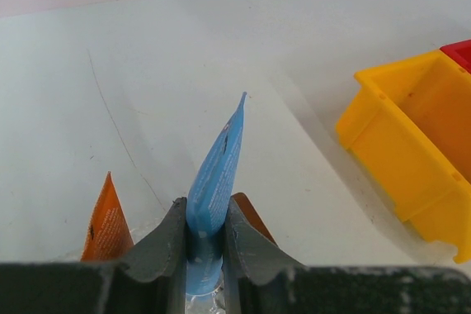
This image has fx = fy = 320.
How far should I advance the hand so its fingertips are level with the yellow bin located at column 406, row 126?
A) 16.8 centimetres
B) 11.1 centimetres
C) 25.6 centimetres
B)
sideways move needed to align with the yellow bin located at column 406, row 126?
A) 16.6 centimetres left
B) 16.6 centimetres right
B)
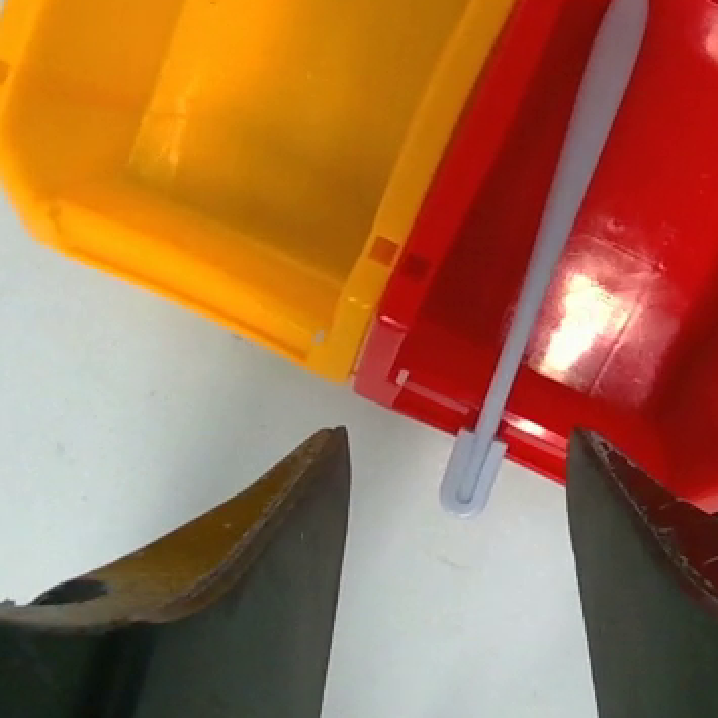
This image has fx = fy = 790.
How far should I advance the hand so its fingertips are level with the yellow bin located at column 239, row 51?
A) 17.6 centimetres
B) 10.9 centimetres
A)
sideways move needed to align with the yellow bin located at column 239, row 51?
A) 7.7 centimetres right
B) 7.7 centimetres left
B)
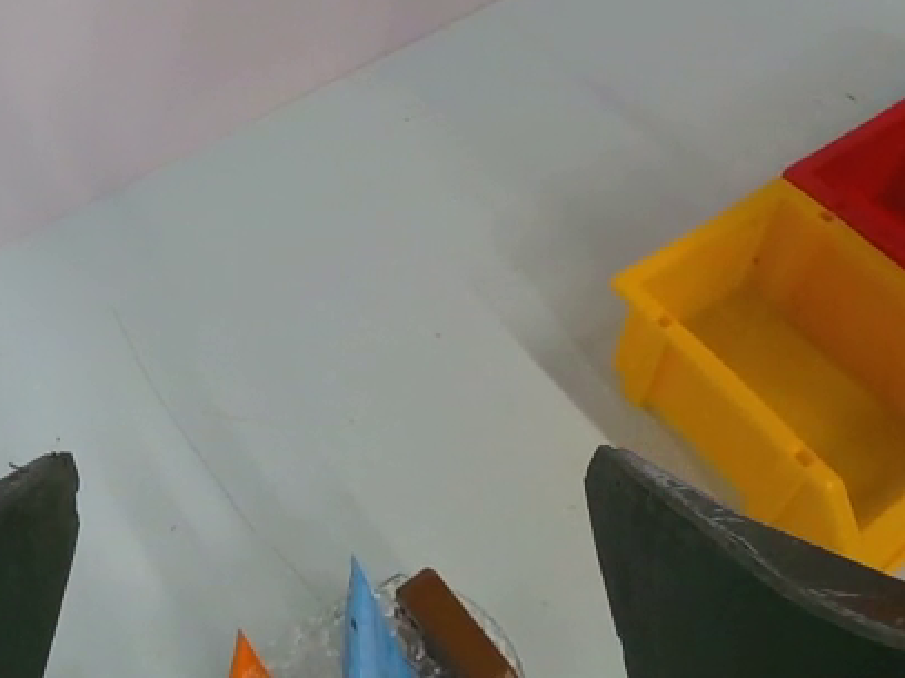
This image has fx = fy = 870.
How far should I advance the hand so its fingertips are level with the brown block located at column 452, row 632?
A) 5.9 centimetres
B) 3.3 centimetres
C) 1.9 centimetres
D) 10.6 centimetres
A)
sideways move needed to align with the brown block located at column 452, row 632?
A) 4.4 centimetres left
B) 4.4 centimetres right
B)
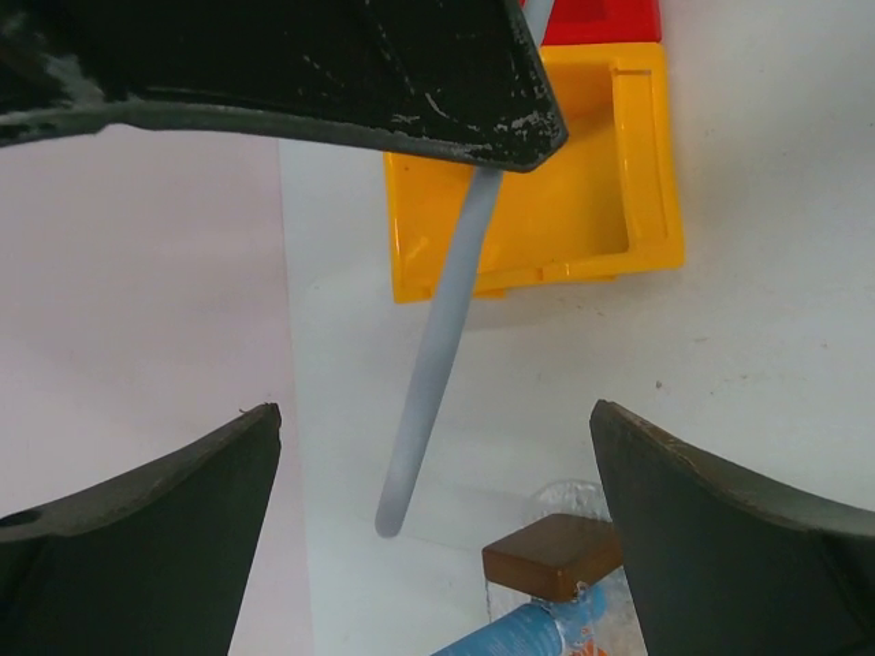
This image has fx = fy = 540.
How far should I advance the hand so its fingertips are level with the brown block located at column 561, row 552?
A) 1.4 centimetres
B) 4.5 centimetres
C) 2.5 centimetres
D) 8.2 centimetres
A)
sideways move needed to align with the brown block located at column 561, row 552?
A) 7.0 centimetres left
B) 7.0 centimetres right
B)
